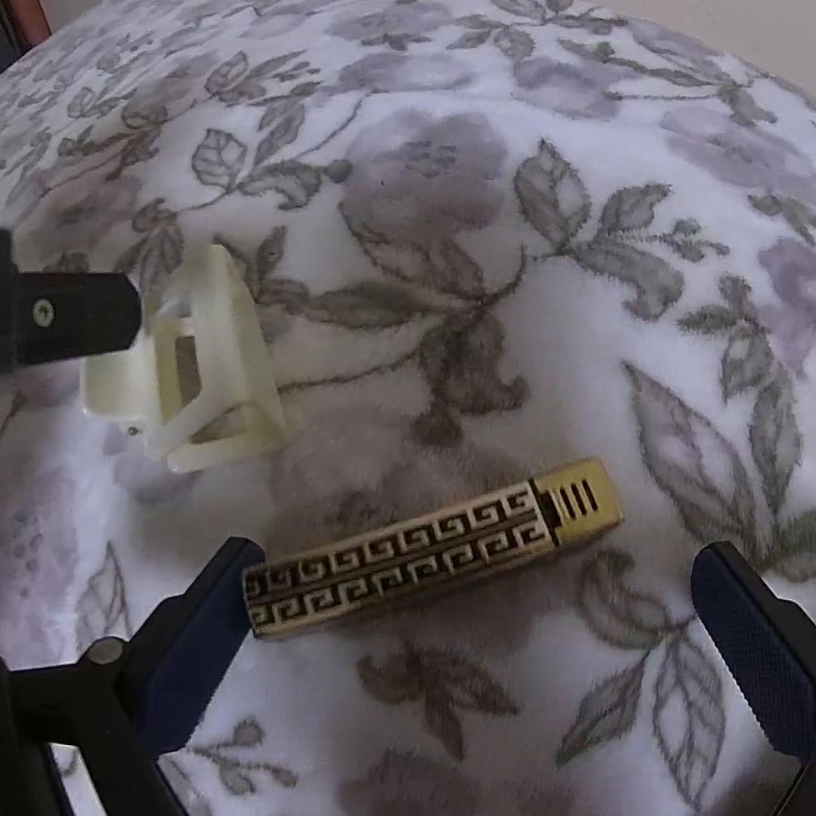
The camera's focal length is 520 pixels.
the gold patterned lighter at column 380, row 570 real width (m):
0.015
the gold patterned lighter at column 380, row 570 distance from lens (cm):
9.5
